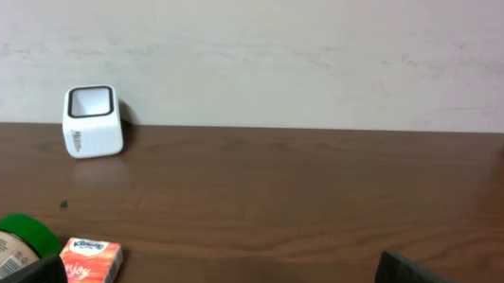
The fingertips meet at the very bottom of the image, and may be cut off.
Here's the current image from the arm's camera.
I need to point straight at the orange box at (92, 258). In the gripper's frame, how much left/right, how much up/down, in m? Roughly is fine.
0.11 m left, 0.12 m down

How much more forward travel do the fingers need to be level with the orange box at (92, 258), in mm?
About 147 mm

